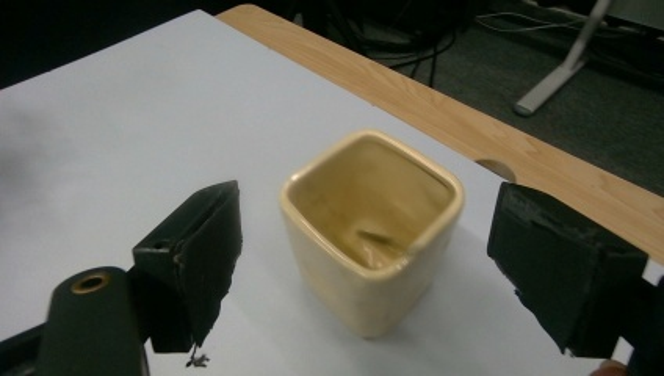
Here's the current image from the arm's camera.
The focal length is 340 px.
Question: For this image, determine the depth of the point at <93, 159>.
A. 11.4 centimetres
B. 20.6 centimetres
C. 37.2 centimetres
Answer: C

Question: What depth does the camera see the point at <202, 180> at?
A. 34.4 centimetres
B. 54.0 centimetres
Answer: A

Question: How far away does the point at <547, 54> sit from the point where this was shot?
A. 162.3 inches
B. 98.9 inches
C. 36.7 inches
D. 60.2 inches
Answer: D

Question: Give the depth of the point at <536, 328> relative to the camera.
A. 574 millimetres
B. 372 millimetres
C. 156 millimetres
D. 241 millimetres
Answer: D

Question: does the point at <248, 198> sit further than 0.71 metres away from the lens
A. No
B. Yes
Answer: A

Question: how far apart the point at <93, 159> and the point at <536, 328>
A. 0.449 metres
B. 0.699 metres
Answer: A

